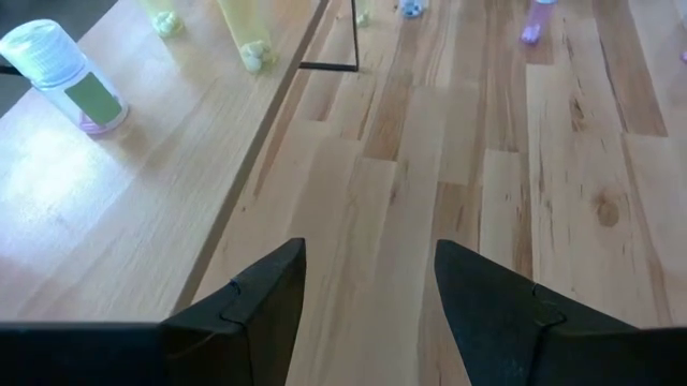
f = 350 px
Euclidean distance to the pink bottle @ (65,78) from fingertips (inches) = 8.0
